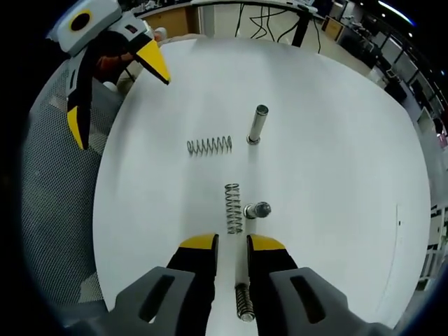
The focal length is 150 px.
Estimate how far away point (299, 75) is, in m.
0.23
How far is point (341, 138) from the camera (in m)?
0.19
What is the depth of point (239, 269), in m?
0.14
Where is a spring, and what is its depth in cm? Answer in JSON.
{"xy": [215, 145], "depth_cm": 17.8}
